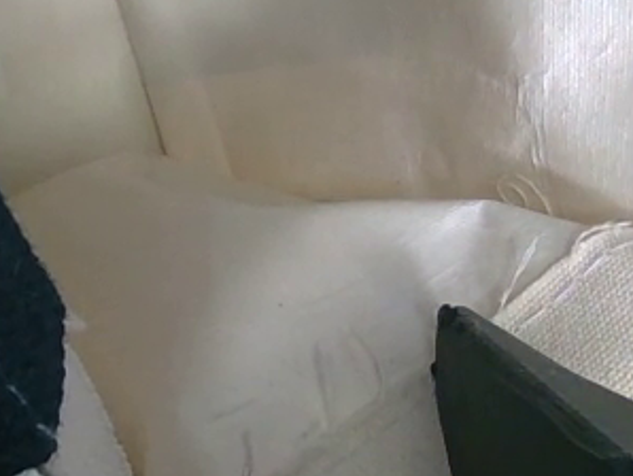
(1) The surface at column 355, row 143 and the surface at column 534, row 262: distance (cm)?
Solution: Best guess: 8.8 cm.
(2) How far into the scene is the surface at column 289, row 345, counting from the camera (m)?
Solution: Depth: 0.151 m.
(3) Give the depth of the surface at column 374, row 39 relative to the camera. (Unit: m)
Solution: It's roughly 0.217 m from the lens.
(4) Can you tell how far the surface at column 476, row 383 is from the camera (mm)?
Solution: Estimated at 125 mm.
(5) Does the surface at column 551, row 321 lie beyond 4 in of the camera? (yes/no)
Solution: Yes
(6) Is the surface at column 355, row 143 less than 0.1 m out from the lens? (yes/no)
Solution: No
